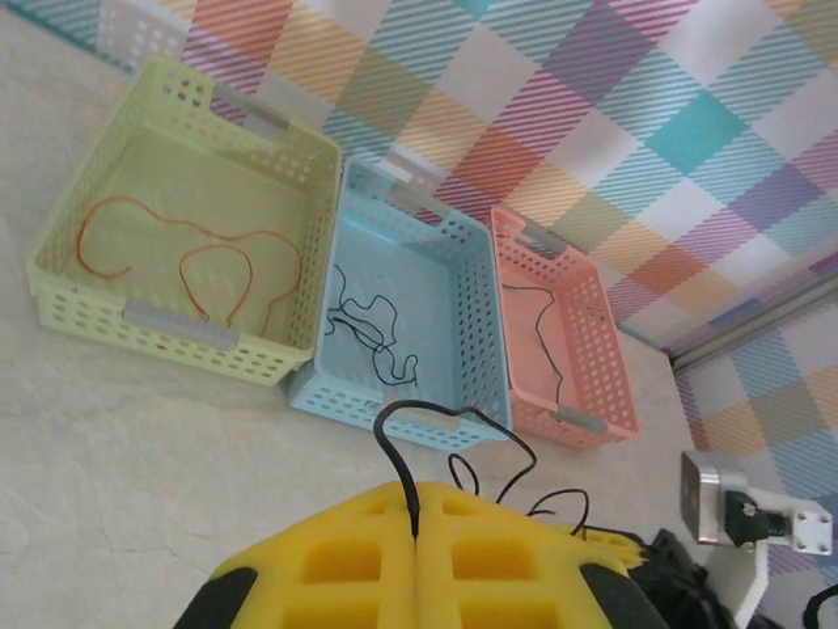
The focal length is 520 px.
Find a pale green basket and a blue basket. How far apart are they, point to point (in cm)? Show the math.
Pale green basket: pixel (266, 173), depth ≈ 60.1 cm
Blue basket: pixel (402, 248), depth ≈ 67.3 cm
Gap in the image plane ≈ 17.7 cm
Depth gap = 67.3 - 60.1 = 7.2 cm
Straight-line distance = √(gap in the image plane² + depth gap²) = √(17.7² + 7.2²) = 19.1 cm
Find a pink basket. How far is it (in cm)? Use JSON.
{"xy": [566, 326], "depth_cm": 78.2}
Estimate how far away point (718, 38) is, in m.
0.549
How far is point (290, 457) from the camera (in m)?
0.447
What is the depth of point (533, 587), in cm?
6.0
